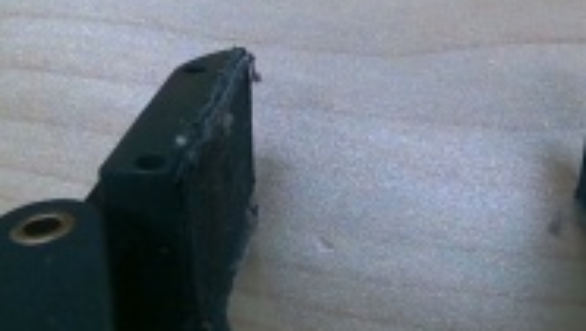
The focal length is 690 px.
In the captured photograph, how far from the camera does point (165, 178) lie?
0.223 feet

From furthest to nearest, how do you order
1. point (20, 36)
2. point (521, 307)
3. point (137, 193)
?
point (20, 36) → point (521, 307) → point (137, 193)

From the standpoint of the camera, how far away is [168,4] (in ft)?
0.41

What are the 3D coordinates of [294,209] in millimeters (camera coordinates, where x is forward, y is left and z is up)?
(108, -1, -7)

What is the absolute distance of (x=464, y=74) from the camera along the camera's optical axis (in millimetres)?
115

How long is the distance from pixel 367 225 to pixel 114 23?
58mm

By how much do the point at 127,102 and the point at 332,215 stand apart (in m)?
0.04

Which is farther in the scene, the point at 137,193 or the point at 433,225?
the point at 433,225

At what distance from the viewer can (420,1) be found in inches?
4.77

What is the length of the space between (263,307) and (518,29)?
0.06m

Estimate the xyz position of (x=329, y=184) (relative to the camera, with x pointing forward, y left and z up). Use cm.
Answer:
(11.0, -0.6, -0.3)

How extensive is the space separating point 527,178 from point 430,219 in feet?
0.06

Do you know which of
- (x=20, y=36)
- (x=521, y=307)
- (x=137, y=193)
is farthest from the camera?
(x=20, y=36)

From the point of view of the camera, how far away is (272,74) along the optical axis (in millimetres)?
118

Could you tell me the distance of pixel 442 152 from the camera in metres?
0.11

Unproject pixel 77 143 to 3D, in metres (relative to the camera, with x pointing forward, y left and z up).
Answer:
(0.116, 0.035, 0.004)

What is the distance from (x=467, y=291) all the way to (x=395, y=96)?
0.03m

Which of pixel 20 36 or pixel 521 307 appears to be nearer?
pixel 521 307

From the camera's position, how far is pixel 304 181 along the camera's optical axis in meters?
0.11

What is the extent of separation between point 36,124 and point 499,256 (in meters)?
0.08

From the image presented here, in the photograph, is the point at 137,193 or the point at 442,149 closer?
the point at 137,193

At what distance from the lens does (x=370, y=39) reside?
119 mm

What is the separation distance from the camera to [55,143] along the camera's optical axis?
4.57 inches
